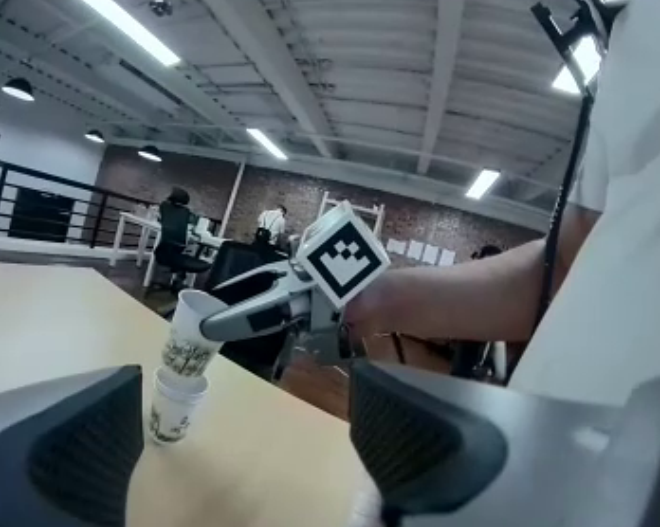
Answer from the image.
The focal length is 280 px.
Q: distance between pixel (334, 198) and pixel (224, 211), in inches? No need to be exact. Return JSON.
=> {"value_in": 76}
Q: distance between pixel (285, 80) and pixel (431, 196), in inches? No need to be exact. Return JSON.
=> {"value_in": 127}
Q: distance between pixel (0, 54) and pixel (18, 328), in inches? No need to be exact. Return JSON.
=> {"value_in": 251}
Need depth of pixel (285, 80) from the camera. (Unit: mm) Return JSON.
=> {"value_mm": 2643}
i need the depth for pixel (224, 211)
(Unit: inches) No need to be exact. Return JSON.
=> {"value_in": 182}
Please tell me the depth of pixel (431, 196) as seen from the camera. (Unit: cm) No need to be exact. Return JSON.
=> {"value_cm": 493}
